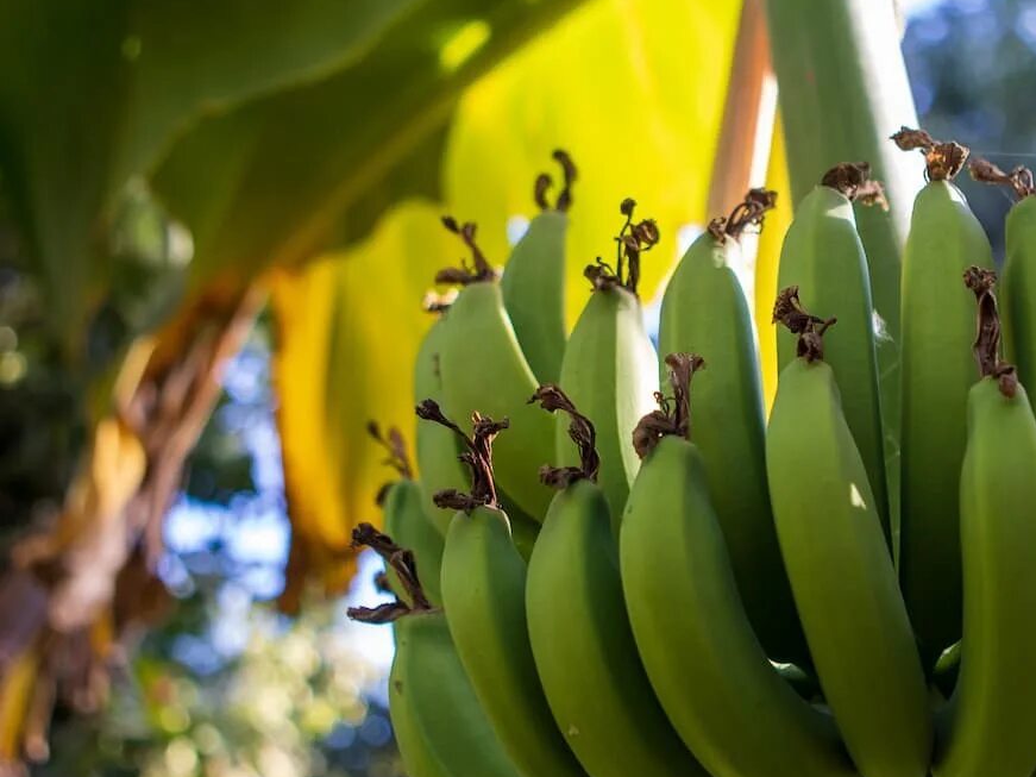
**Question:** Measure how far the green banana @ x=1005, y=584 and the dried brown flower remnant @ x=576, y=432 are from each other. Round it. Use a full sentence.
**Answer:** The actual distance between the green banana @ x=1005, y=584 and the dried brown flower remnant @ x=576, y=432 is close to 0.15 meters.

